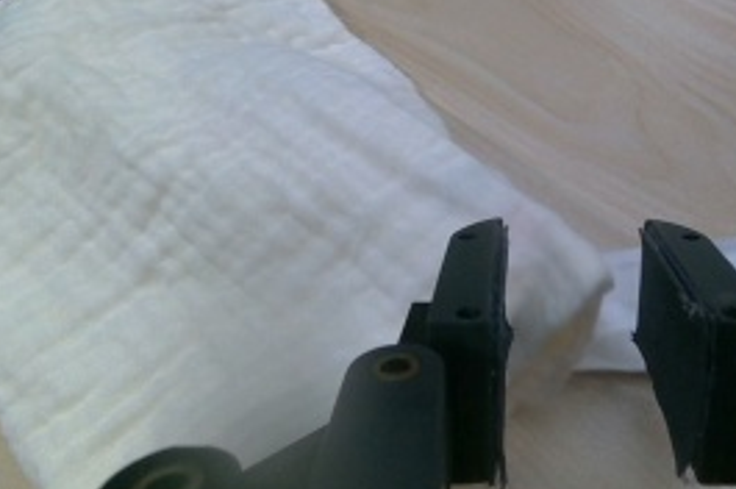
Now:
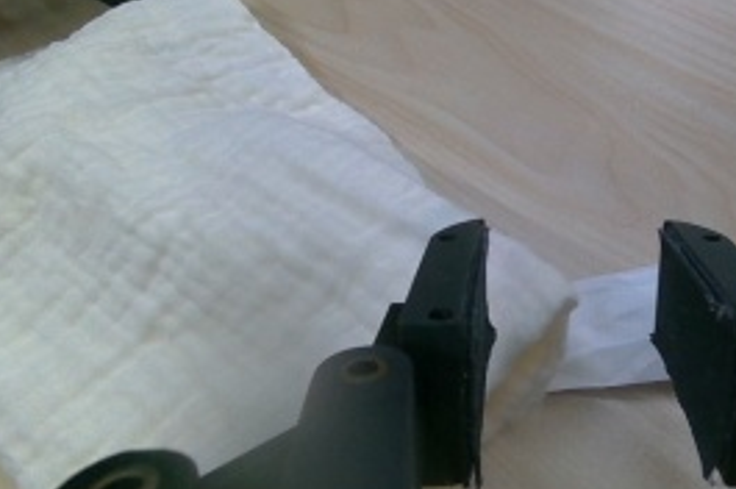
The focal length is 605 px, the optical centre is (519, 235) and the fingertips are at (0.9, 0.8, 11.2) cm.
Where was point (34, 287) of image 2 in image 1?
[28, 218]
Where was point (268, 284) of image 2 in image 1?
[276, 235]
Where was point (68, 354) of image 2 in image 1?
[59, 291]
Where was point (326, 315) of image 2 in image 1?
[338, 273]
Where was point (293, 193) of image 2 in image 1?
[307, 137]
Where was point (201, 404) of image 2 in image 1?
[198, 356]
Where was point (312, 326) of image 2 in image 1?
[322, 284]
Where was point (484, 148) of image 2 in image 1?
[506, 95]
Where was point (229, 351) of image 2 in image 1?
[230, 303]
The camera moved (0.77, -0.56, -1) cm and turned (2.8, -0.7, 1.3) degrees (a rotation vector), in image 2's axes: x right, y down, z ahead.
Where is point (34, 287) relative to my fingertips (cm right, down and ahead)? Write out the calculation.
Match in image 1: (28, 218)
Lens distortion: too large to triangulate
Estimated depth ≈ 15.5 cm
Right of the camera ≈ -12.6 cm
Down from the camera ≈ 1.4 cm
Offset = (right, down, depth) - fingertips = (-12.6, 1.4, 15.5) - (0.9, 0.8, 11.2) = (-13.5, 0.6, 4.3) cm
Would the fingertips close on that exact spot? no
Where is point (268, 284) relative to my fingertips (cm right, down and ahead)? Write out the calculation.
Match in image 1: (276, 235)
Lens distortion: small
With the camera's turn undone = (276, 235) rotated by (-2.8, 0.7, -1.3) degrees = (285, 270)
Disparity in x = 285 - 268 = 17 px
Pixels from centre = 285 - 519 = -234 px
Depth = (focal length · move right - pixels from centre · move ahead) / disparity = (605 · 0.77 - (-234) · (-1)) / 17 = (465.85 - 234) / 17 = 231.85 / 17 = 13.6 cm
Right of the camera = (x - centre x) · depth / focal length = (268 - 519) · 13.6 / 605 = -5.6 cm
Down from the camera = (y - centre y) · depth / focal length = (284 - 235) · 13.6 / 605 = 1.1 cm
Offset = (right, down, depth) - fingertips = (-5.6, 1.1, 13.6) - (0.9, 0.8, 11.2) = (-6.5, 0.3, 2.4) cm
Would the fingertips close on that exact spot? no
